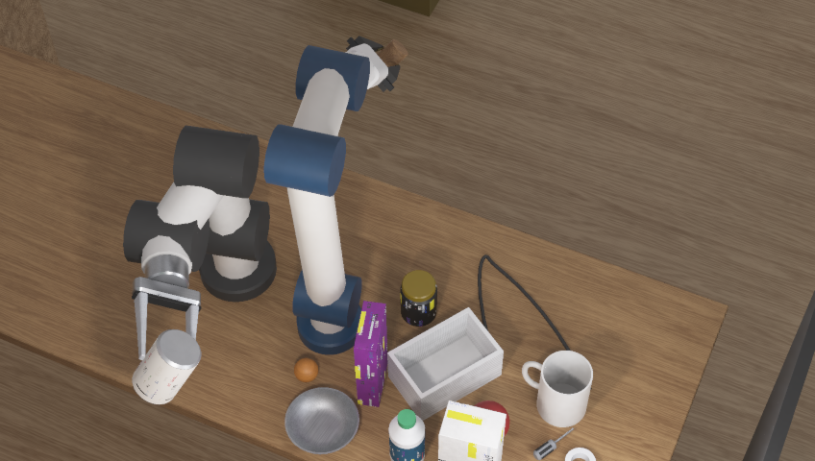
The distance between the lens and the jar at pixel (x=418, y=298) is 246 cm.
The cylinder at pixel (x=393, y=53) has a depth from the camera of 251 cm.
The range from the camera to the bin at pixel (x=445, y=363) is 249 cm.
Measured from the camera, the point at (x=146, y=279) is 228 cm away.
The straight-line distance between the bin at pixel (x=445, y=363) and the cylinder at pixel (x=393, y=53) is 56 cm.
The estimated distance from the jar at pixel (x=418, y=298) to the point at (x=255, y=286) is 31 cm.
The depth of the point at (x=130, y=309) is 256 cm.
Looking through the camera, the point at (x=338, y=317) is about 241 cm away.
